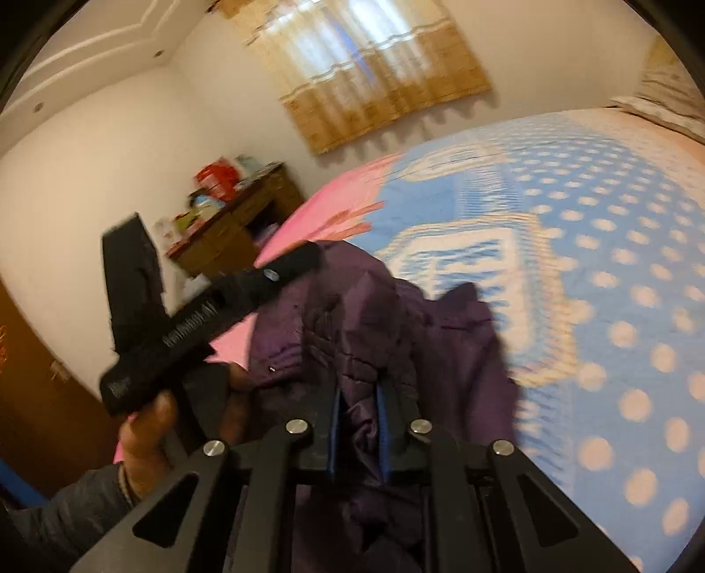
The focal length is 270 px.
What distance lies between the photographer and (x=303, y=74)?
1391 millimetres

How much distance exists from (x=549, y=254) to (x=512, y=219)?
109 mm

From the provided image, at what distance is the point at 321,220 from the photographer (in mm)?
809

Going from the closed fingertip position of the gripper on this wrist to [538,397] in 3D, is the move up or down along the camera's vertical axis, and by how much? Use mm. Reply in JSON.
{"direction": "down", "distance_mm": 46}

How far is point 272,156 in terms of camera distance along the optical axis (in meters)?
2.031

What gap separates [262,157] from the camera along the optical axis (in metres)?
2.055

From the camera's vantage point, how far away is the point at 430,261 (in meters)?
0.401

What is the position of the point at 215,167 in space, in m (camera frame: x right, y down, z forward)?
(-1.125, -1.095, 1.787)

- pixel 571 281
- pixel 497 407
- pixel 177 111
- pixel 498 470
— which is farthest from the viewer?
pixel 177 111

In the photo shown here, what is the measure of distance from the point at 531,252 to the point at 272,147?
2281mm

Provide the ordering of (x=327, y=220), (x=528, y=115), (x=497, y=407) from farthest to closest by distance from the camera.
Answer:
(x=528, y=115), (x=327, y=220), (x=497, y=407)

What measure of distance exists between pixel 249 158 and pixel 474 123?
185.0 cm

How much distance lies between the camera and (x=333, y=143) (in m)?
1.763

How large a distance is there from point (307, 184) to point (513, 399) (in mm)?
2317

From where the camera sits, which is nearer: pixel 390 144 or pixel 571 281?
pixel 571 281

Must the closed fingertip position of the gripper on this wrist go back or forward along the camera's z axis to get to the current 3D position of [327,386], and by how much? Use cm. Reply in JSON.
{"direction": "back", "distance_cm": 2.8}

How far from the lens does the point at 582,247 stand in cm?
25.5

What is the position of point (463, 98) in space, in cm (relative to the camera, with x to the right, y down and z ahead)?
(69.3, -131.0, 126.9)

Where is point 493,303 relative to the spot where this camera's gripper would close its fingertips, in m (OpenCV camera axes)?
(0.158, -0.036, 0.156)

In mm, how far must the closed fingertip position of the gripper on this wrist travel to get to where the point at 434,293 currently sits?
247

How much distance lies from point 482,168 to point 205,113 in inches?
100.83

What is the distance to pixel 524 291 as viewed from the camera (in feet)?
0.887

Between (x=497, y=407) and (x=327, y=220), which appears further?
(x=327, y=220)

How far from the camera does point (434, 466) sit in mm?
60

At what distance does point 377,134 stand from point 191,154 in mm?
1606

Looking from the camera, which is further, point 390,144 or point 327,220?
point 390,144

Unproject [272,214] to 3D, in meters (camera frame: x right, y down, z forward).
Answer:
(-0.667, -0.711, 2.034)
